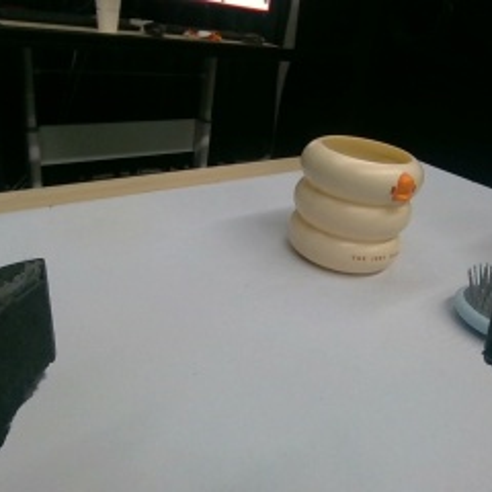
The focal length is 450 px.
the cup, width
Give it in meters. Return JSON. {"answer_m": 0.098}
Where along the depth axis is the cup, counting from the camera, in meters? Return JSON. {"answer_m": 0.354}
